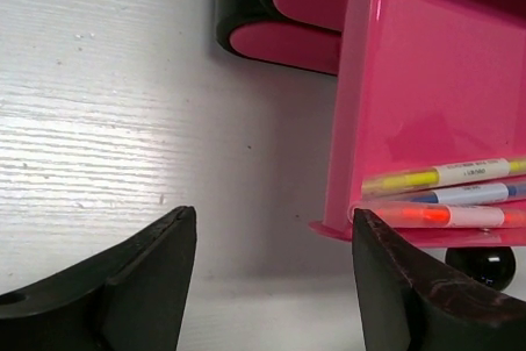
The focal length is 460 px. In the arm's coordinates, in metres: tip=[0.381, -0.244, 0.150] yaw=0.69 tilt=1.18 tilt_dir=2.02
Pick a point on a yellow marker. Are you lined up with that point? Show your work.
Yellow marker: pixel (474, 171)
Going straight down, the gripper lands at: (162, 242)
Gap right in the image ~ 0.112 m
Gap up in the image ~ 0.030 m
Image right, in the arm's axes = (cos(yaw), sin(yaw)) = (cos(0.69), sin(0.69)) = (0.771, 0.637)
Image up, in the arm's axes = (-sin(yaw), cos(yaw)) = (-0.637, 0.771)
Move = gap right * image right + gap up * image up = 0.112 * (0.771, 0.637) + 0.030 * (-0.637, 0.771) = (0.067, 0.094) m
Goal = tip + move = (0.381, -0.244) + (0.067, 0.094) = (0.448, -0.150) m
Length of the move = sqrt(0.067**2 + 0.094**2) = 0.115 m
Lined up (within 0.02 m)? 0.115 >= 0.02, so no
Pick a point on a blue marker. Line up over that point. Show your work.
Blue marker: pixel (476, 194)
Going straight down, the gripper lands at: (162, 242)
Gap right in the image ~ 0.113 m
Gap up in the image ~ 0.019 m
Image right, in the arm's axes = (cos(yaw), sin(yaw)) = (cos(0.69), sin(0.69)) = (0.771, 0.637)
Image up, in the arm's axes = (-sin(yaw), cos(yaw)) = (-0.637, 0.771)
Move = gap right * image right + gap up * image up = 0.113 * (0.771, 0.637) + 0.019 * (-0.637, 0.771) = (0.075, 0.087) m
Goal = tip + move = (0.381, -0.244) + (0.075, 0.087) = (0.456, -0.157) m
Length of the move = sqrt(0.075**2 + 0.087**2) = 0.115 m
Already lined up (within 0.02 m)? 0.115 >= 0.02, so no
